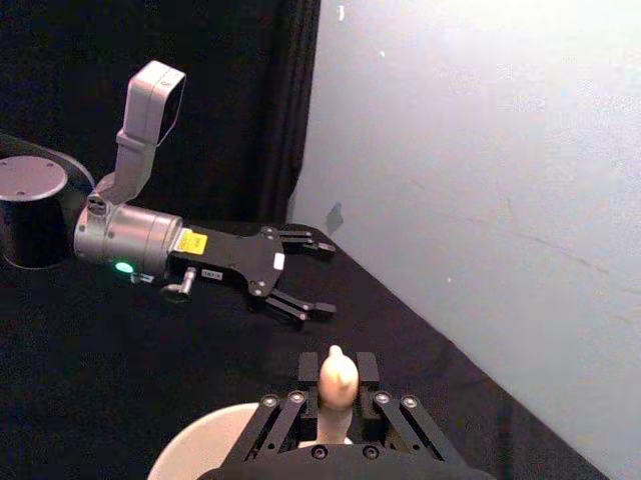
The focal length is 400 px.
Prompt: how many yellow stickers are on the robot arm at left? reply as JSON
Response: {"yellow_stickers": 1}

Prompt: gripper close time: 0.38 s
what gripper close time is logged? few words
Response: 0.38 s

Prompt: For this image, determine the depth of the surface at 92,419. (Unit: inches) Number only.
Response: 12.6

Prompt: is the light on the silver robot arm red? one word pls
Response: No

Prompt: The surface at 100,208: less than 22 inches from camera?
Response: yes

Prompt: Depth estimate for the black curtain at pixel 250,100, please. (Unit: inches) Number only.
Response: 36.1

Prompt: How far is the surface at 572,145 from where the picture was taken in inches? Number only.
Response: 15.8

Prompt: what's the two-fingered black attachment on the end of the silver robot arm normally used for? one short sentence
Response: It's used to grip and hold objects.

